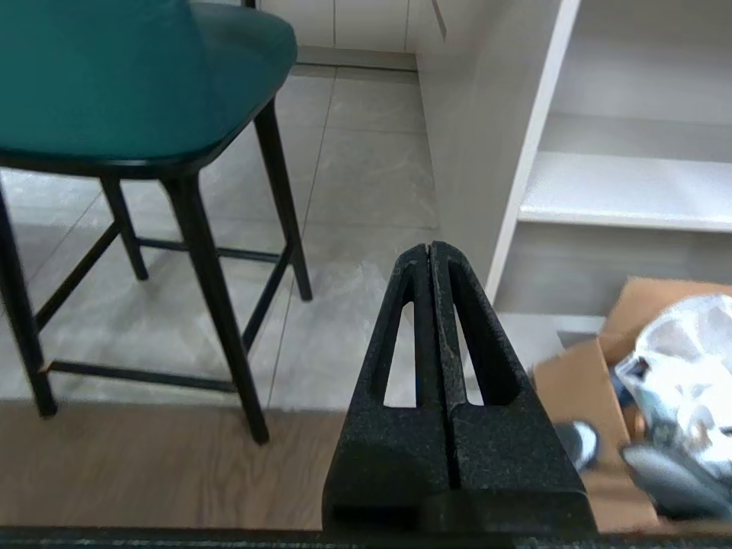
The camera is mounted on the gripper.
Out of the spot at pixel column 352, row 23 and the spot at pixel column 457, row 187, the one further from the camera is the spot at pixel column 352, row 23.
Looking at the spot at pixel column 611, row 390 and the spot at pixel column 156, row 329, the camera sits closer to the spot at pixel column 611, row 390.
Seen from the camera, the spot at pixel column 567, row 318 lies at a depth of 0.943 metres.
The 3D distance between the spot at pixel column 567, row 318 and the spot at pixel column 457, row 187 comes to 0.342 metres.
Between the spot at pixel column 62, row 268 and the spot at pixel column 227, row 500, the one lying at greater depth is the spot at pixel column 62, row 268.
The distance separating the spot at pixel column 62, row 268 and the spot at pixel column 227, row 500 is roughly 0.741 metres.
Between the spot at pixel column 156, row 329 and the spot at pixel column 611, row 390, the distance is 0.881 metres.
